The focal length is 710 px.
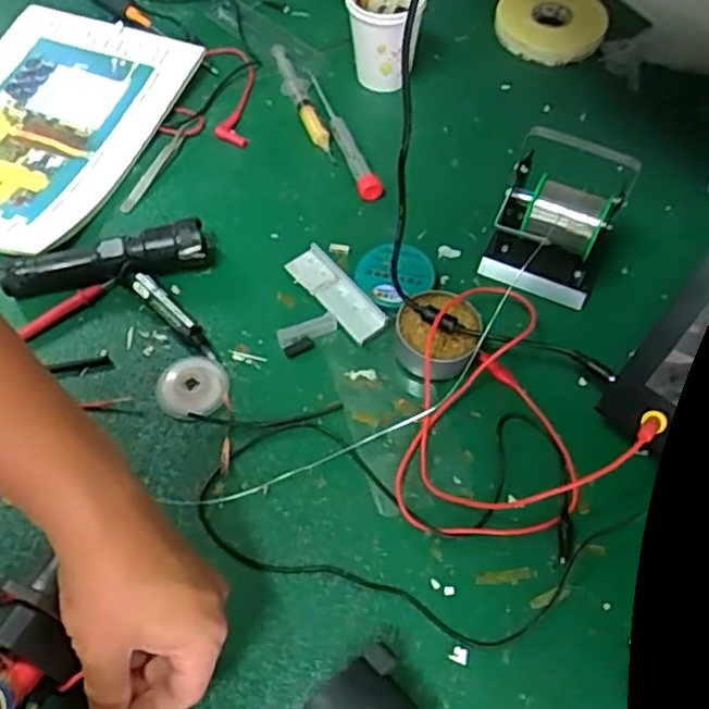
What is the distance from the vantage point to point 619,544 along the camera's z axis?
0.475 metres

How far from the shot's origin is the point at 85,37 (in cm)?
74.2

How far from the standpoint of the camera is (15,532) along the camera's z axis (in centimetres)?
48.7

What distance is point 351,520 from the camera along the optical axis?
0.488m

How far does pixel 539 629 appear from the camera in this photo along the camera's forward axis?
0.453 metres

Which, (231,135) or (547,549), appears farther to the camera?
(231,135)

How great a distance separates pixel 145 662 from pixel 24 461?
0.158 m

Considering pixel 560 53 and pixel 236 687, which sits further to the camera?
pixel 560 53

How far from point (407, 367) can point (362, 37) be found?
13.34 inches

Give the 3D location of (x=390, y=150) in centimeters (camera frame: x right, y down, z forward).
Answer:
(3.3, -18.4, 64.7)

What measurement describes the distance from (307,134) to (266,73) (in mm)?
104

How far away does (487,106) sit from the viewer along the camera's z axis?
71.7 centimetres

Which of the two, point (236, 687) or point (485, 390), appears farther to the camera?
point (485, 390)

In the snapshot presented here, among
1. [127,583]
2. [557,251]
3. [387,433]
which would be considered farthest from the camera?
[557,251]

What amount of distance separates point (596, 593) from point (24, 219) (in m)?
0.544

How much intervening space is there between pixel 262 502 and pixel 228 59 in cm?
48.0

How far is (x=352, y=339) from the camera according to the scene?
1.849 feet

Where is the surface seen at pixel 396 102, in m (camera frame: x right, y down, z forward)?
(0.042, -0.250, 0.710)

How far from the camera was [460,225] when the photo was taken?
2.084ft

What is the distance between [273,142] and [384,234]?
0.523 feet

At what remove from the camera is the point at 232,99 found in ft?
2.355

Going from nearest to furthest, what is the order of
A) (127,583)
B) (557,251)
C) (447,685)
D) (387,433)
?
1. (127,583)
2. (447,685)
3. (387,433)
4. (557,251)

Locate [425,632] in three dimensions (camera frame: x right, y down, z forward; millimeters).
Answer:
(45, 176, 452)
